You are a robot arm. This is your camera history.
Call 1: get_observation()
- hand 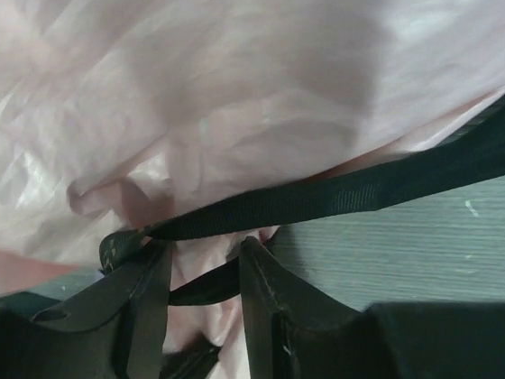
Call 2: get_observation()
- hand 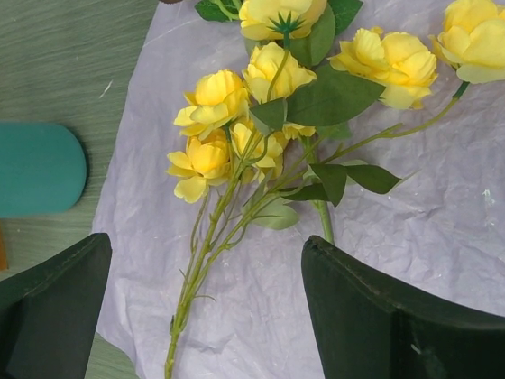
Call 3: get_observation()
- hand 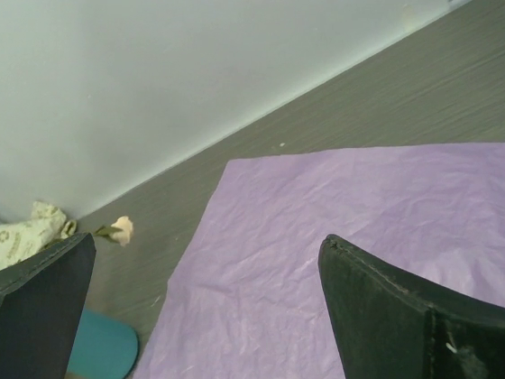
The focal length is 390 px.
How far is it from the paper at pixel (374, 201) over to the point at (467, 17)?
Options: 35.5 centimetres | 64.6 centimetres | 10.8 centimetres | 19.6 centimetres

35.5 centimetres

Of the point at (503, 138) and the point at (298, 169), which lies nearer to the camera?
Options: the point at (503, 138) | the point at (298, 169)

the point at (503, 138)

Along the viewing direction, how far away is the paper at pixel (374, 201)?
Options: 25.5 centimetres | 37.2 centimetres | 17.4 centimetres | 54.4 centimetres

54.4 centimetres

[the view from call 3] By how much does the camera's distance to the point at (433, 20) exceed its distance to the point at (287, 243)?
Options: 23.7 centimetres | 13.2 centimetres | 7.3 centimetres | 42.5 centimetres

13.2 centimetres

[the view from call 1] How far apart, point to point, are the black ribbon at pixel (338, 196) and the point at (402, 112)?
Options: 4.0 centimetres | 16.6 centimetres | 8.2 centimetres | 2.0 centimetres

4.0 centimetres

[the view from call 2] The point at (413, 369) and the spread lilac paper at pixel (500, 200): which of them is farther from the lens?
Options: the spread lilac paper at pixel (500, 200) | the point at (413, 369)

the spread lilac paper at pixel (500, 200)

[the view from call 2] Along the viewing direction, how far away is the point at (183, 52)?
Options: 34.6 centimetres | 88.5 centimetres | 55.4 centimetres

34.6 centimetres

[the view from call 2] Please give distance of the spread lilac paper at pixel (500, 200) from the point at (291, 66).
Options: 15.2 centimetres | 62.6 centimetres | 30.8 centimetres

15.2 centimetres

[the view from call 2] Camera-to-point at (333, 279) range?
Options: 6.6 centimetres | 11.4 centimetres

11.4 centimetres

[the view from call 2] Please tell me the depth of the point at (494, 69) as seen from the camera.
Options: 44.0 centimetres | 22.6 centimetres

22.6 centimetres

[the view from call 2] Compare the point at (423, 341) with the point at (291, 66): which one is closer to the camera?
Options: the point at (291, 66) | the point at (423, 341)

the point at (423, 341)

